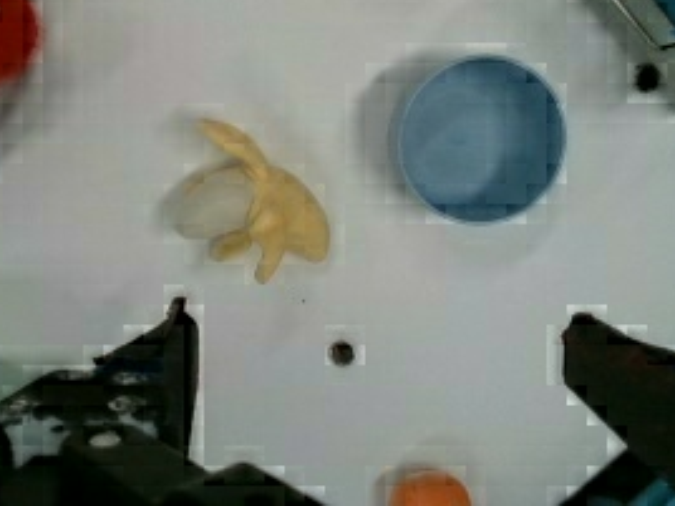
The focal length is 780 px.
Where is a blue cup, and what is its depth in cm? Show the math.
Location: (479, 137)
Edge pixels: (421, 198), (541, 79)
Size in the image = sqrt((541 - 421)^2 + (198 - 79)^2) = 169 px
Real size: about 11.0 cm
Distance = focal length * real size / size in the image = 780 * 11.0 / 169 = 50.8 cm
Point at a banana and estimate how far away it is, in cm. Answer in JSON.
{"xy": [258, 210], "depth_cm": 52.4}
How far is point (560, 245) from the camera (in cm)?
52.6
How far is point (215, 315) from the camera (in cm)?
52.9
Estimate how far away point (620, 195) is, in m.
0.529
